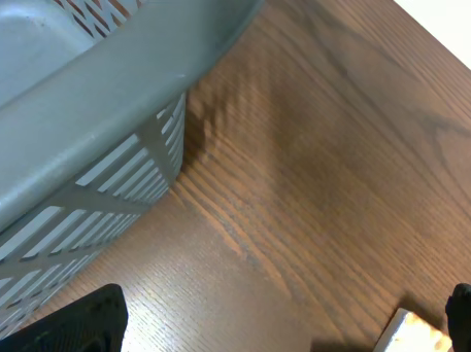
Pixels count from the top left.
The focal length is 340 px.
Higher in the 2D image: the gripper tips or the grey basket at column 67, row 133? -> the grey basket at column 67, row 133
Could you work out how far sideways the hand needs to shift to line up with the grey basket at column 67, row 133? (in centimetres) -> 5.0 cm left
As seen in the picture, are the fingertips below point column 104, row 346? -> no
